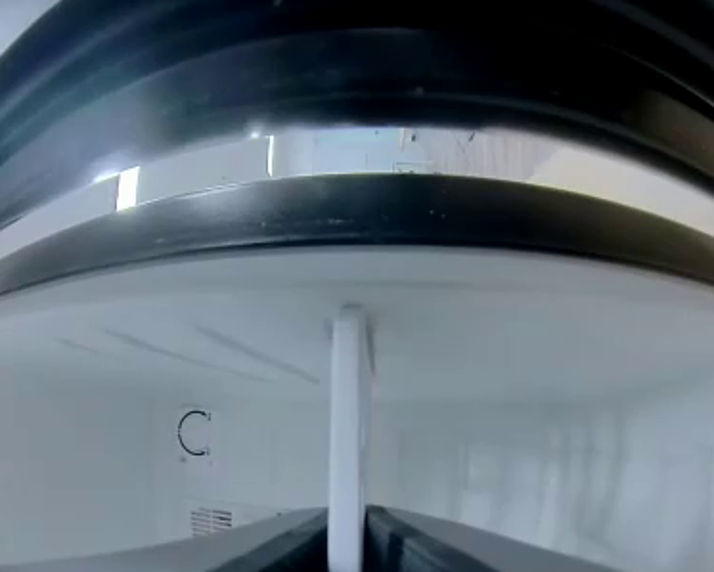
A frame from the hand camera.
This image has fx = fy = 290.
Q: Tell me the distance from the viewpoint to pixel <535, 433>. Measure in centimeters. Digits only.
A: 18.8
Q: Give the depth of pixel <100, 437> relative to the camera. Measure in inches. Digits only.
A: 7.8
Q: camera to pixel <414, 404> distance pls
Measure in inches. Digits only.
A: 8.0
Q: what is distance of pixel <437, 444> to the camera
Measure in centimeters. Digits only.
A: 19.2
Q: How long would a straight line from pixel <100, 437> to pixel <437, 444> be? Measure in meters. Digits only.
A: 0.320
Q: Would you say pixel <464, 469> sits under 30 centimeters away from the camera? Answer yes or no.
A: yes
